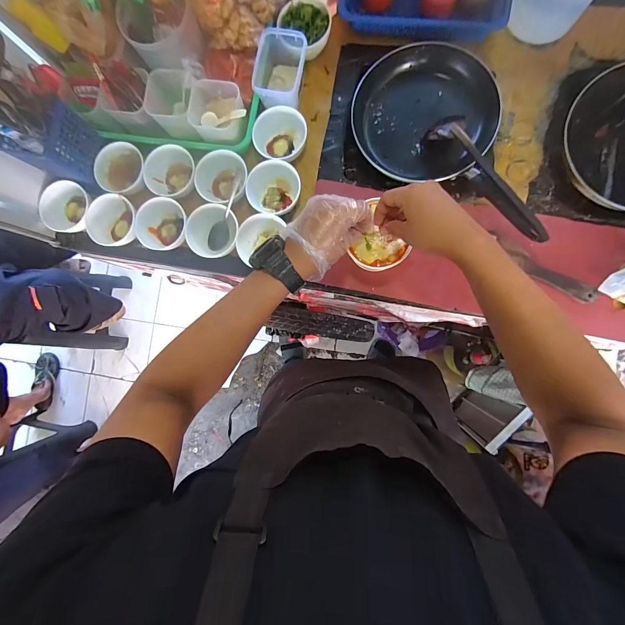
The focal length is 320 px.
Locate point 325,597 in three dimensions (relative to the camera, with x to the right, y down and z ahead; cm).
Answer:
(0.7, 15.3, 17.3)

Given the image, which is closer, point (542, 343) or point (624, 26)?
point (542, 343)

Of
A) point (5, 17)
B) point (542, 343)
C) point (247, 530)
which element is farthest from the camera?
point (5, 17)

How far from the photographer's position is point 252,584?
0.176m

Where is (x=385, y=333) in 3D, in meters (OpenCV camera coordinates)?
(0.270, 0.079, 1.202)

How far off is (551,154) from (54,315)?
51.56 inches

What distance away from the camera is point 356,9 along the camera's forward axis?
23.37 inches

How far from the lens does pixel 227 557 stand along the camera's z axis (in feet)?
0.613

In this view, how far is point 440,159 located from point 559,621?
1.930 ft

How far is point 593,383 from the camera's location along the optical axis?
1.074 ft

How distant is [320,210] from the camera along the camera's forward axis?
1.353 ft

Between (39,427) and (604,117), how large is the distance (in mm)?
2190

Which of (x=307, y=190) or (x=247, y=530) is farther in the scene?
(x=307, y=190)

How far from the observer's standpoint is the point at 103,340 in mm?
1430

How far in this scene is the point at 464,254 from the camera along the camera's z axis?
366 mm

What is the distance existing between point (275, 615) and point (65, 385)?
1.795m

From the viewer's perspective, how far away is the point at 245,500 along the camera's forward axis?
224 mm

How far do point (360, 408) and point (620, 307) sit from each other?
1.571 feet

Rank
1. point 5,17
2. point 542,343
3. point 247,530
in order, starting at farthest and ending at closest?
point 5,17 > point 542,343 > point 247,530

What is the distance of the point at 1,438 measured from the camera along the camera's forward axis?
1081mm

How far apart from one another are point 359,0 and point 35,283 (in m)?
1.131

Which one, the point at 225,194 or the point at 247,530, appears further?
the point at 225,194

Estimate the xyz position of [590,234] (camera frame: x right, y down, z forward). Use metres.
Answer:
(0.445, -0.126, 0.519)
